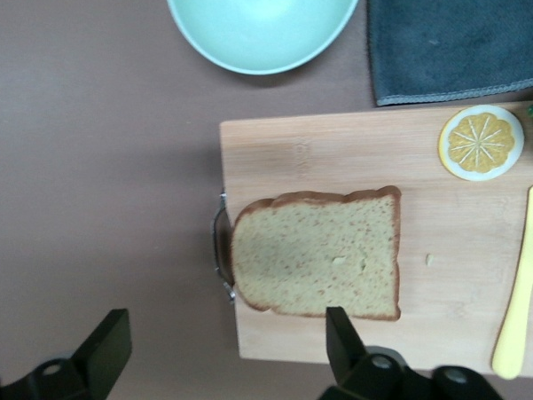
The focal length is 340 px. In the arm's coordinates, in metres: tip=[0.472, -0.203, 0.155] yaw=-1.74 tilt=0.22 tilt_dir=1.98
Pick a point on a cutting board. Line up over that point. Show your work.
Cutting board: pixel (458, 222)
Going straight down, the gripper lands at: (265, 222)
Gap right in the picture ≈ 0.158 m
Gap up in the picture ≈ 0.002 m
Picture right, in the arm's axes = (cos(yaw), sin(yaw)) = (cos(-1.74), sin(-1.74)) = (-0.168, -0.986)
Picture up, in the arm's axes = (-sin(yaw), cos(yaw)) = (0.986, -0.168)
Move = gap right × picture right + gap up × picture up = 0.158 × (-0.168, -0.986) + 0.002 × (0.986, -0.168) = (-0.025, -0.156) m
Goal = tip + move = (0.472, -0.203) + (-0.025, -0.156) = (0.447, -0.359) m
Distance to move = √((-0.025)² + (-0.156)²) = 0.158 m
Lined up before the move (within 0.02 m)? 0.158 ≥ 0.02, so no
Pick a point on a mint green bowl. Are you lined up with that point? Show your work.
Mint green bowl: pixel (254, 23)
Going straight down, the gripper lands at: (265, 222)
Gap right in the picture ≈ -0.011 m
Gap up in the picture ≈ 0.159 m
Picture right, in the arm's axes = (cos(yaw), sin(yaw)) = (cos(-1.74), sin(-1.74)) = (-0.168, -0.986)
Picture up, in the arm's axes = (-sin(yaw), cos(yaw)) = (0.986, -0.168)
Move = gap right × picture right + gap up × picture up = -0.011 × (-0.168, -0.986) + 0.159 × (0.986, -0.168) = (0.159, -0.016) m
Goal = tip + move = (0.472, -0.203) + (0.159, -0.016) = (0.631, -0.219) m
Distance to move = √(0.159² + (-0.016)²) = 0.160 m
Lined up (within 0.02 m)? 0.160 ≥ 0.02, so no
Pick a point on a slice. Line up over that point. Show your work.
Slice: pixel (311, 251)
Going straight down, the gripper lands at: (265, 222)
Gap right in the picture ≈ 0.039 m
Gap up in the picture ≈ -0.025 m
Picture right, in the arm's axes = (cos(yaw), sin(yaw)) = (cos(-1.74), sin(-1.74)) = (-0.168, -0.986)
Picture up, in the arm's axes = (-sin(yaw), cos(yaw)) = (0.986, -0.168)
Move = gap right × picture right + gap up × picture up = 0.039 × (-0.168, -0.986) + (-0.025) × (0.986, -0.168) = (-0.031, -0.034) m
Goal = tip + move = (0.472, -0.203) + (-0.031, -0.034) = (0.441, -0.237) m
Distance to move = √((-0.031)² + (-0.034)²) = 0.046 m
Lined up before the move (within 0.02 m)? 0.046 ≥ 0.02, so no
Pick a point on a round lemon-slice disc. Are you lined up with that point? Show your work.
Round lemon-slice disc: pixel (481, 142)
Going straight down, the gripper lands at: (265, 222)
Gap right in the picture ≈ 0.164 m
Gap up in the picture ≈ 0.069 m
Picture right, in the arm's axes = (cos(yaw), sin(yaw)) = (cos(-1.74), sin(-1.74)) = (-0.168, -0.986)
Picture up, in the arm's axes = (-sin(yaw), cos(yaw)) = (0.986, -0.168)
Move = gap right × picture right + gap up × picture up = 0.164 × (-0.168, -0.986) + 0.069 × (0.986, -0.168) = (0.040, -0.173) m
Goal = tip + move = (0.472, -0.203) + (0.040, -0.173) = (0.512, -0.376) m
Distance to move = √(0.040² + (-0.173)²) = 0.178 m
Lined up (within 0.02 m)? 0.178 ≥ 0.02, so no
